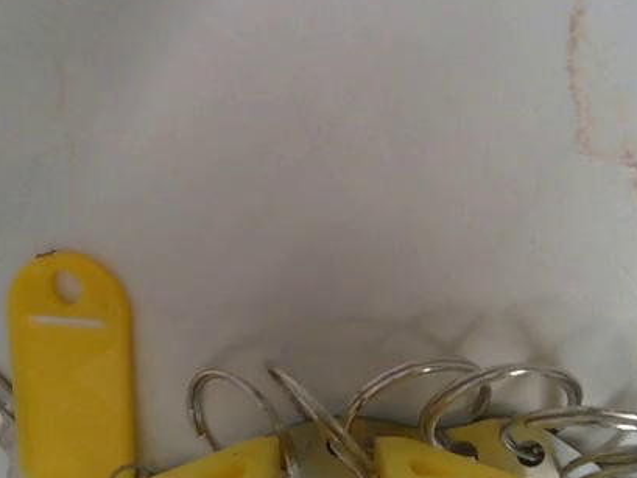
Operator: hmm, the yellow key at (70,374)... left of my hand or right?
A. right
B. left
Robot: B.
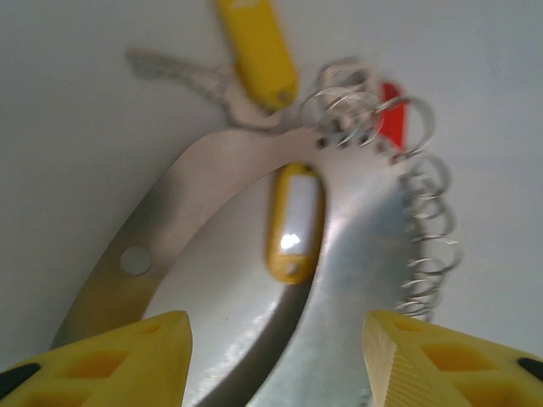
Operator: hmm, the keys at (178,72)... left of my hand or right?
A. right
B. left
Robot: B.
